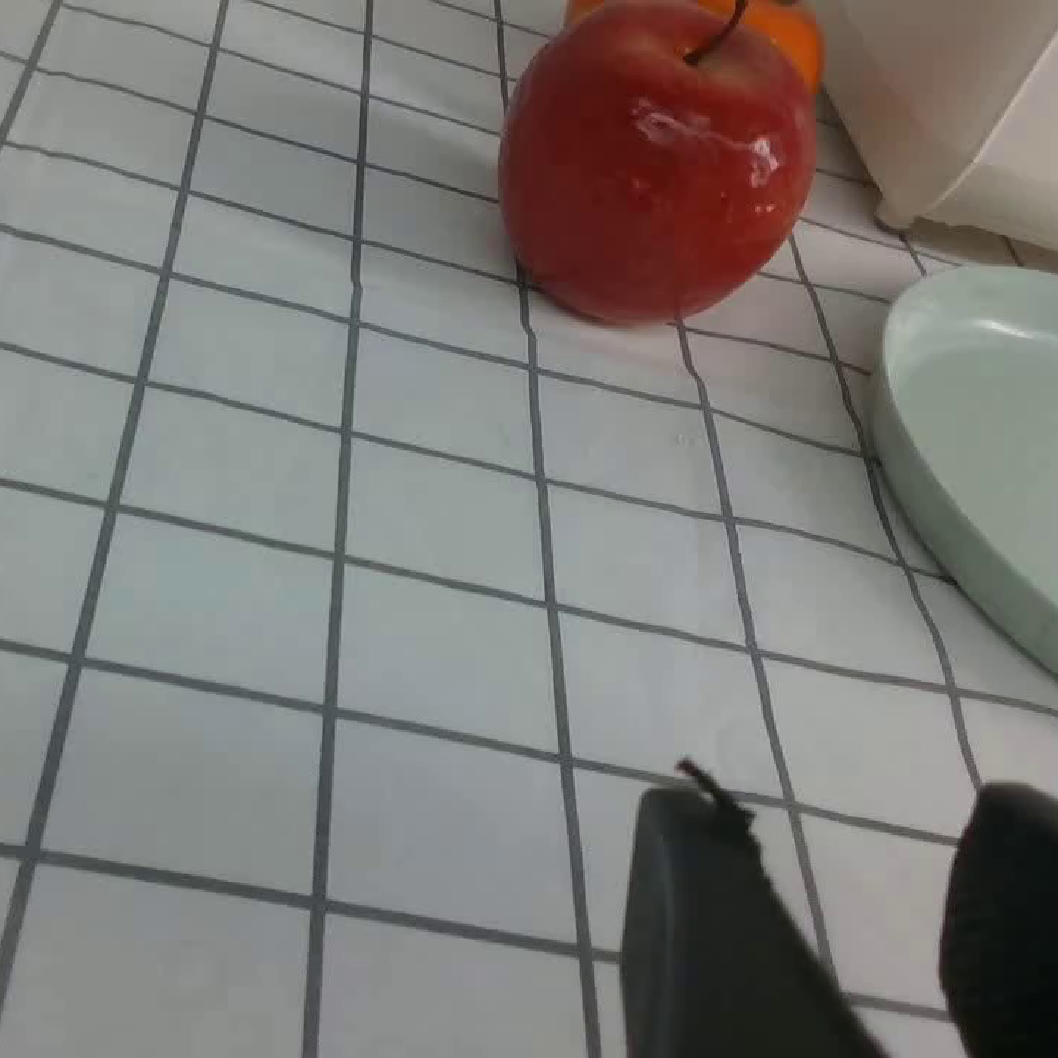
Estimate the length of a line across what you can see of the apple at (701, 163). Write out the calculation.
Physical size ≈ 7.6 cm
Edge pixels: (500, 163), (814, 163)
Size in pixels = 814 − 500 = 314 px
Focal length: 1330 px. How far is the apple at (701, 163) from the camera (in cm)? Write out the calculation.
Distance from the camera = focal length × physical size / size in pixels = 1330 × 7.6 / 314 = 32.2 cm
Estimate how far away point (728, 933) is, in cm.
9.2
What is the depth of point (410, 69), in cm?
43.3
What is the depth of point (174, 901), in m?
0.205
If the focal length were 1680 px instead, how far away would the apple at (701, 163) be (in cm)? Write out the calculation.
Distance from the camera = focal length × physical size / size in pixels = 1680 × 7.6 / 314 = 40.7 cm
